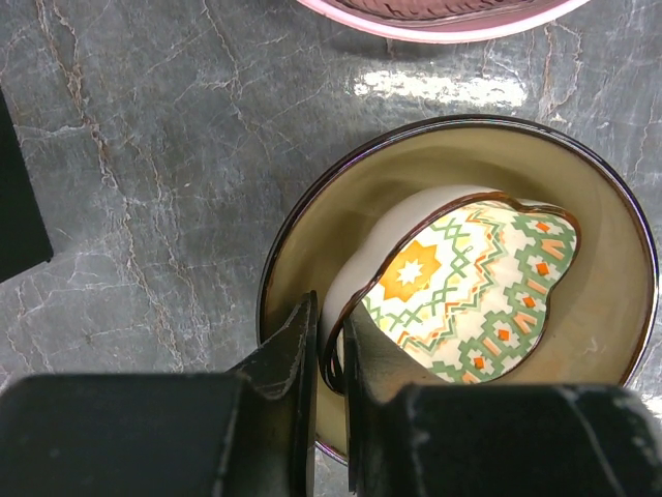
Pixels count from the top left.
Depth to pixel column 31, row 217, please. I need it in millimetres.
Close to 170 millimetres.
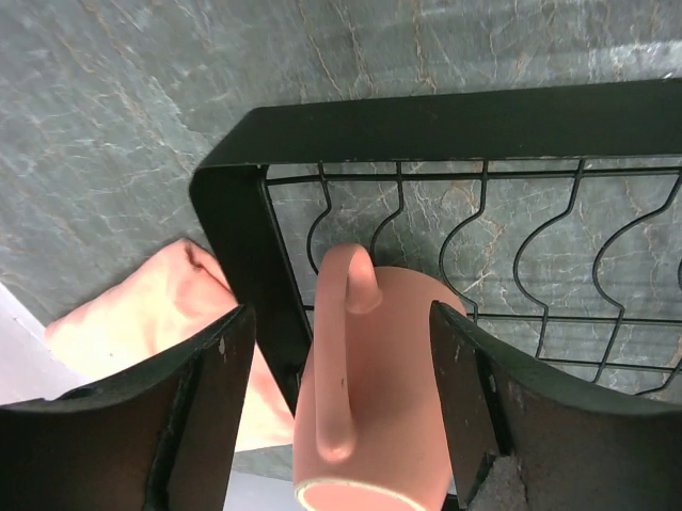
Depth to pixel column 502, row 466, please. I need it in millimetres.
Close to 79 millimetres.
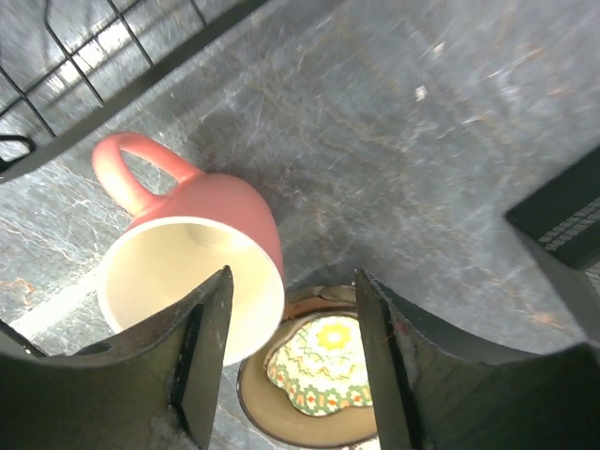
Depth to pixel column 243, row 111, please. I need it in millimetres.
Close to 231 millimetres.
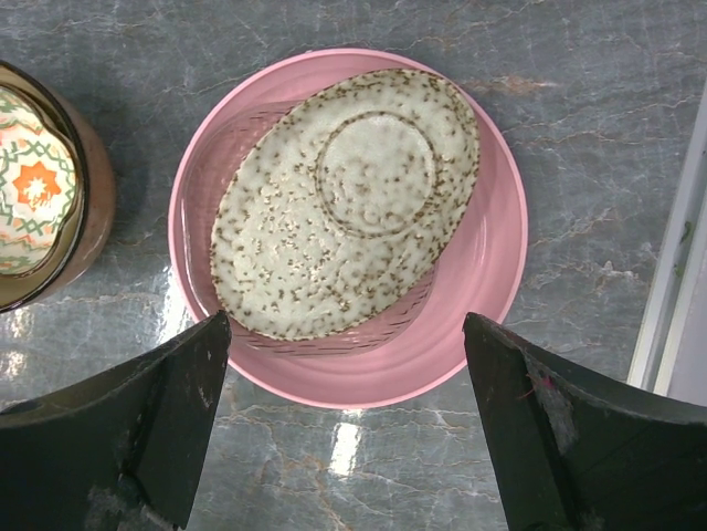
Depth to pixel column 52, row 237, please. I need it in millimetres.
Close to 254 millimetres.
